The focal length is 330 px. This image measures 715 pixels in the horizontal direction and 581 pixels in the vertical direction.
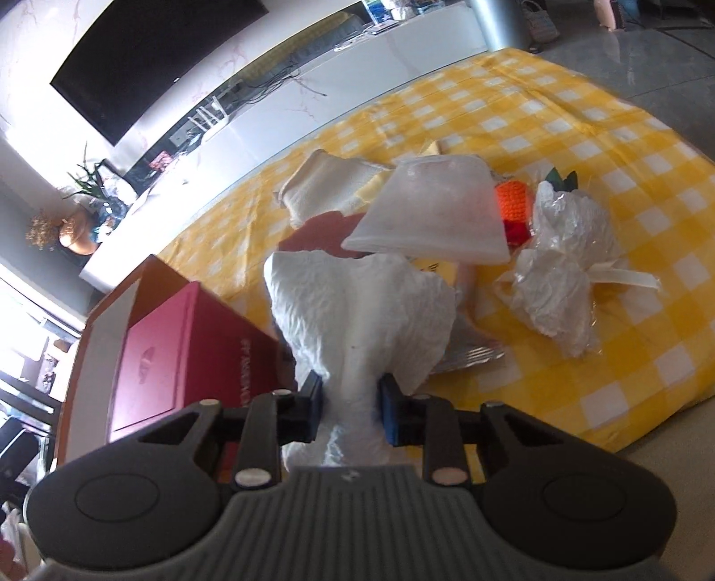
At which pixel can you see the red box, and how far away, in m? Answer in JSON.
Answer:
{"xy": [179, 340], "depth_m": 0.224}

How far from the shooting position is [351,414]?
11.7cm

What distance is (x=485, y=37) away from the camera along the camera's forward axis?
1.172m

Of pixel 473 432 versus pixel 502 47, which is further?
pixel 502 47

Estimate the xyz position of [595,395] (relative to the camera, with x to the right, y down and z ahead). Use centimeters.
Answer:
(16.2, 6.3, 17.5)

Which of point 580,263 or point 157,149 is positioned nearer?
point 580,263

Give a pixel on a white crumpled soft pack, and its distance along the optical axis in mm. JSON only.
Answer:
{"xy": [362, 304], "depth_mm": 139}

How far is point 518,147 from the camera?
1.032 feet

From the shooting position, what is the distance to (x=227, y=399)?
22.6 centimetres

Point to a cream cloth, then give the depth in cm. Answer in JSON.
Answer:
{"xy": [331, 188], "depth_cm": 41.9}

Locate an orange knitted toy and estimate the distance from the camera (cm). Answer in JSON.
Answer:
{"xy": [512, 204], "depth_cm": 23.7}

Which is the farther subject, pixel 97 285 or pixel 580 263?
pixel 97 285

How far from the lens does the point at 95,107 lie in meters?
1.278

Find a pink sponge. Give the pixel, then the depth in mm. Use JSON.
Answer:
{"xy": [322, 235], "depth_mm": 320}

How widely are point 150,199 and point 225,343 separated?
1.980m

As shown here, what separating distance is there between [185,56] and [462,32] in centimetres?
144.9

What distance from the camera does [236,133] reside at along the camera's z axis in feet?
5.102

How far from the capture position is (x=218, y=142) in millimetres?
1570

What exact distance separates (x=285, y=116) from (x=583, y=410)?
1778 mm

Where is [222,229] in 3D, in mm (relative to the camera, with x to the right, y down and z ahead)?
(-228, -125, 550)

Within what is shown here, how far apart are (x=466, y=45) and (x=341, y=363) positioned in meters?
1.900

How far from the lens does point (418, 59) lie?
1366mm
